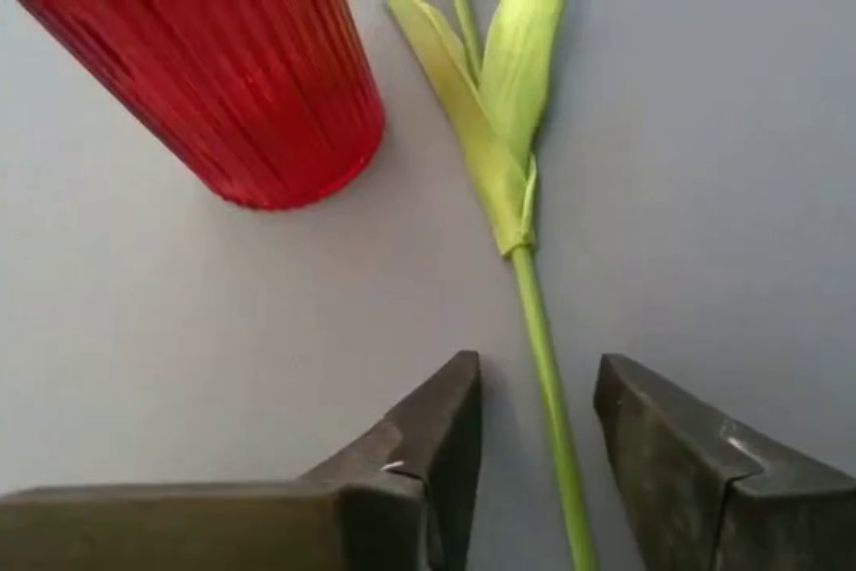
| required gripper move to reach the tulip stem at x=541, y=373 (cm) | left: 0 / up: 1 / back: 1 |
